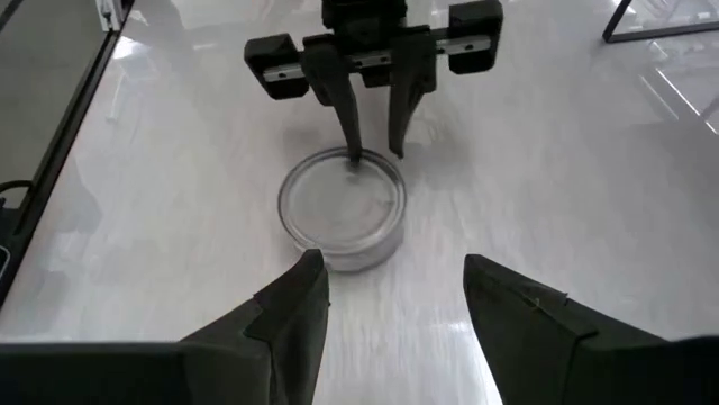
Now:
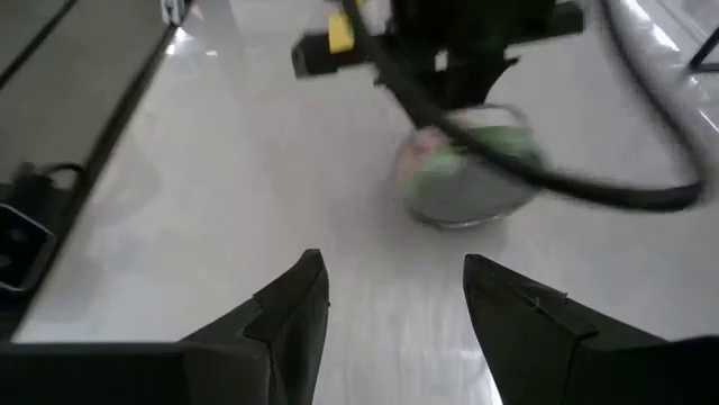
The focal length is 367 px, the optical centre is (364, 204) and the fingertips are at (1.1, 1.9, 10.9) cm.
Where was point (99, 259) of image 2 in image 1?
[63, 270]
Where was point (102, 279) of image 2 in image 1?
[69, 291]
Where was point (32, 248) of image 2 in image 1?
out of view
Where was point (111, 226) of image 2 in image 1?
[72, 237]
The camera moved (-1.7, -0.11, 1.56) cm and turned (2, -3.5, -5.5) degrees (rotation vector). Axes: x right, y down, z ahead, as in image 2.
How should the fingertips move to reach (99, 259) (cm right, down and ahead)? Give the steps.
Same point in image 1: (63, 270)
Lens distortion: small
Without the rotation = (63, 270) rotated by (-2, 3.5, 5.5) degrees = (92, 253)
Disparity in x = 92 − 99 = -7 px, too small to triangulate
Estimated depth ≈ 25.6 cm
Right of the camera ≈ -18.8 cm
Down from the camera ≈ 3.8 cm
Offset = (right, down, depth) − fingertips = (-18.8, 3.8, 25.6) − (1.1, 1.9, 10.9) = (-19.9, 1.9, 14.7) cm
Is that point where the fingertips would close? no
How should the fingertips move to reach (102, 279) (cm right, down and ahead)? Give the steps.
Same point in image 1: (69, 291)
Lens distortion: small
Without the rotation = (69, 291) rotated by (-2, 3.5, 5.5) degrees = (95, 274)
Disparity in x = 95 − 102 = -7 px, too small to triangulate
Estimated depth ≈ 24.7 cm
Right of the camera ≈ -17.9 cm
Down from the camera ≈ 5.1 cm
Offset = (right, down, depth) − fingertips = (-17.9, 5.1, 24.7) − (1.1, 1.9, 10.9) = (-19.0, 3.2, 13.8) cm
Is that point where the fingertips would close? no
